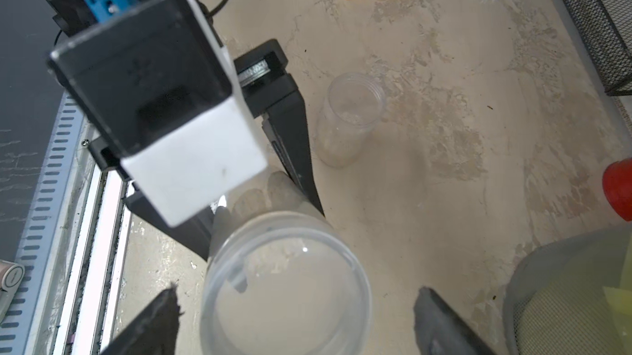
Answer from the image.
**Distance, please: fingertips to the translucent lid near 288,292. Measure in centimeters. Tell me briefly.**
approx 1.0 cm

